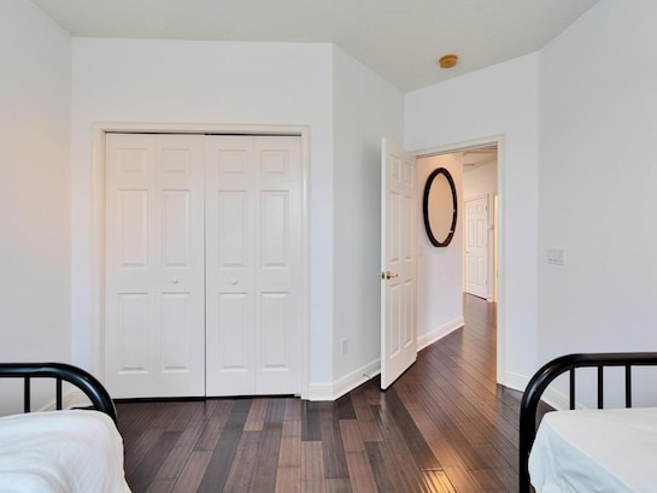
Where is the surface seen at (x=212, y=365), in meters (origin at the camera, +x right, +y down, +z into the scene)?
(-0.85, 0.88, 2.51)

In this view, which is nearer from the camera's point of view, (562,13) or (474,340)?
(562,13)

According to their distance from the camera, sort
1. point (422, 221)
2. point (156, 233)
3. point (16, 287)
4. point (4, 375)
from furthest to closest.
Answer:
point (422, 221)
point (156, 233)
point (16, 287)
point (4, 375)

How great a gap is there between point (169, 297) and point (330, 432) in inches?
57.2

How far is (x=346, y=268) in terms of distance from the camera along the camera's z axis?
2.68 meters

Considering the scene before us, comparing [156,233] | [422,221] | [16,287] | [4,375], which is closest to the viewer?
[4,375]

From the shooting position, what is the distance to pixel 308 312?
8.30 ft

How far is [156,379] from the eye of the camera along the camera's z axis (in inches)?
97.4

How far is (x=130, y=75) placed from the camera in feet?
7.87

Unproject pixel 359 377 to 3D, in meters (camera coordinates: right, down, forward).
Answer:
(0.25, 1.06, 2.80)

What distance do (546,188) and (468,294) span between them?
4.93 metres

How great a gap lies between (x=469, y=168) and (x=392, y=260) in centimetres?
494

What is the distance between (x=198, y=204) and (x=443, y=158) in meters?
3.04

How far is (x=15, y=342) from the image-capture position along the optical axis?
1958 mm

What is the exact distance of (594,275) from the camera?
2210mm

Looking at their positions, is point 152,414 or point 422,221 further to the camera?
point 422,221

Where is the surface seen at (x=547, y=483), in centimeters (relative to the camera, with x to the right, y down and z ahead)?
(61, 67, 99)

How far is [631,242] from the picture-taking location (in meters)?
1.98

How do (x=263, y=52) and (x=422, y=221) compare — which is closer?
(x=263, y=52)

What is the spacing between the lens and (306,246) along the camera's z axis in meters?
2.52

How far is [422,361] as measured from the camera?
11.1 feet

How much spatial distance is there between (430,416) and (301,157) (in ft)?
6.56

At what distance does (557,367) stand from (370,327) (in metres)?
1.88
